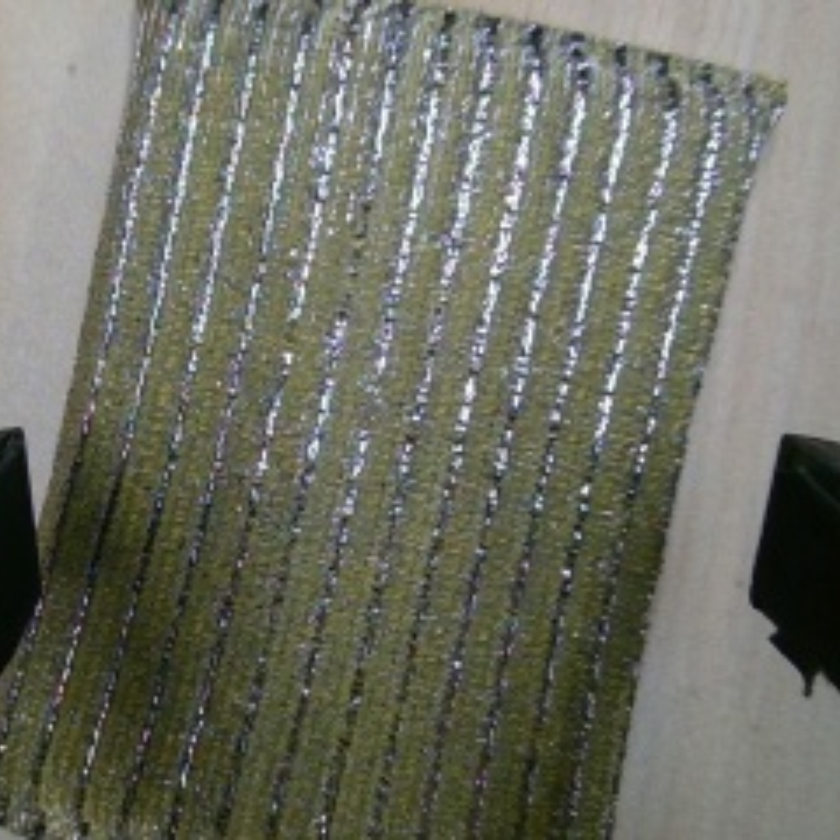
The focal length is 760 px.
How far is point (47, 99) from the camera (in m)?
0.119
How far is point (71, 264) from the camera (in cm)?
11.9
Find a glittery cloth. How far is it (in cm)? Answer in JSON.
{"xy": [432, 187], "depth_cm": 11.8}
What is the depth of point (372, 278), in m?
0.118
